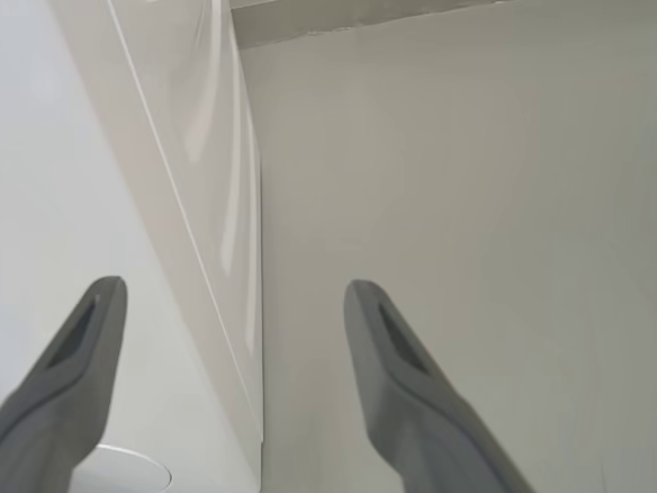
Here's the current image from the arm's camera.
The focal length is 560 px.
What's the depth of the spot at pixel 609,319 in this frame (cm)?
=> 49.0 cm
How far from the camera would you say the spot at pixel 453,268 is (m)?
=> 0.542 m
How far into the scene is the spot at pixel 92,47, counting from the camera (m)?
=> 0.155 m
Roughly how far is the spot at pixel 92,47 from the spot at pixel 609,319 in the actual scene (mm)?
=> 459 mm
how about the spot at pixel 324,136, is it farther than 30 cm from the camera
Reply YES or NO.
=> YES
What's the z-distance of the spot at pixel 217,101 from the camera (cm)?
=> 37.7 cm
